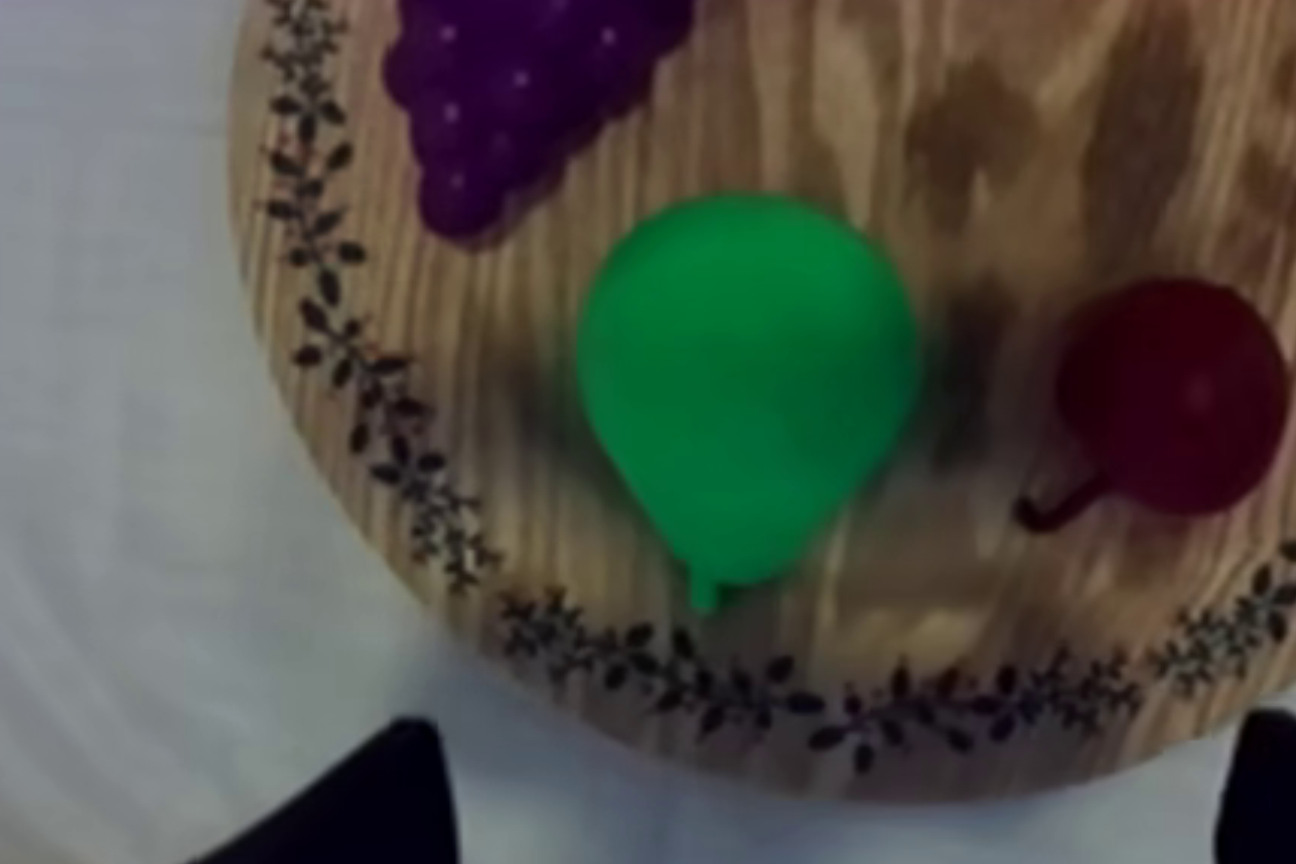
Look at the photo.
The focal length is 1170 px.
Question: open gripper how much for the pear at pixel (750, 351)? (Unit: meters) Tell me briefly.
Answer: I'd estimate 0.066 m.

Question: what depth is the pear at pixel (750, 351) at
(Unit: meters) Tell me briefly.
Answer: 0.215 m from the camera.

